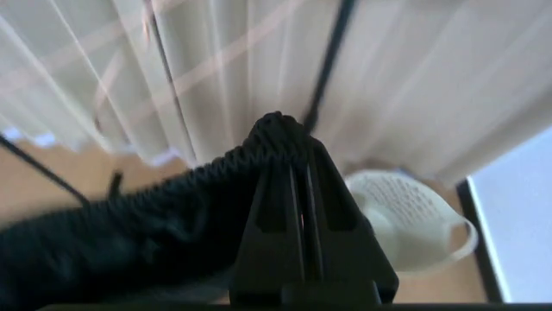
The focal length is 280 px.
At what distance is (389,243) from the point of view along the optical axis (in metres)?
1.257

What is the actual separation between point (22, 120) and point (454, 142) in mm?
1825

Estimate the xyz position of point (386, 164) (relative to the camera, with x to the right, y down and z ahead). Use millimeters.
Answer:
(505, 35, 1298)

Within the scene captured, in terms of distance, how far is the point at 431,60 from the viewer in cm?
75.0

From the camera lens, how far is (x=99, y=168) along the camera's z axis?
1.327 meters

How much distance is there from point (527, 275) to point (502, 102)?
669 mm

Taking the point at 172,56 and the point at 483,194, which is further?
the point at 483,194

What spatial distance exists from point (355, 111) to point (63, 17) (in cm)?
86.8

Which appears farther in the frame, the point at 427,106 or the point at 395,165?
the point at 395,165

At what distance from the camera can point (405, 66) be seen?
0.776m

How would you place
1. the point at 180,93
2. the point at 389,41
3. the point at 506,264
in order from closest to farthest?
the point at 389,41 → the point at 180,93 → the point at 506,264

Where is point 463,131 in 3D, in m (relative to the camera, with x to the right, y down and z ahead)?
(0.695, -0.094, 1.046)

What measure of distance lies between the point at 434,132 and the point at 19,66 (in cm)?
148.0

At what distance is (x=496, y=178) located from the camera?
1205 millimetres

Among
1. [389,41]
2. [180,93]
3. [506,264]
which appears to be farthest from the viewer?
[506,264]

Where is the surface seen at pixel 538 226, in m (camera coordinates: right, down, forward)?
(0.951, 0.254, 1.022)

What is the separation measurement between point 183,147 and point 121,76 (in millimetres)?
388

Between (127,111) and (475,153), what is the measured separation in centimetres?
140.4

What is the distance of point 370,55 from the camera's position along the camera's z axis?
742mm

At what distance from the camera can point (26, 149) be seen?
135.7cm

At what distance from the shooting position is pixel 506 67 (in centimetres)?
77.0

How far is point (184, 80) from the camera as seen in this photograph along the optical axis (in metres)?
0.855

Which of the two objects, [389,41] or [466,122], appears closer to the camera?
[389,41]
